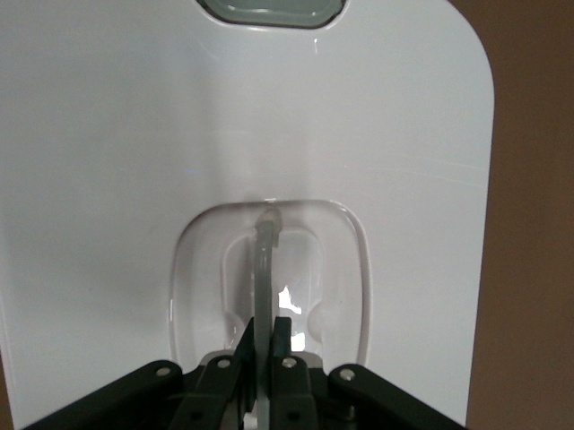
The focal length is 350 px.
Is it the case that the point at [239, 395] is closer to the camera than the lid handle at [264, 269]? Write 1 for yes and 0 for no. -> 1
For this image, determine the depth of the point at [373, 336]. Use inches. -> 7.8
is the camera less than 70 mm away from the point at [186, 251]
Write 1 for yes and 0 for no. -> 0
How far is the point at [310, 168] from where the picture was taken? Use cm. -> 17.0
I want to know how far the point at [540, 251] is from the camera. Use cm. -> 40.6
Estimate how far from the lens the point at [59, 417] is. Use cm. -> 9.2
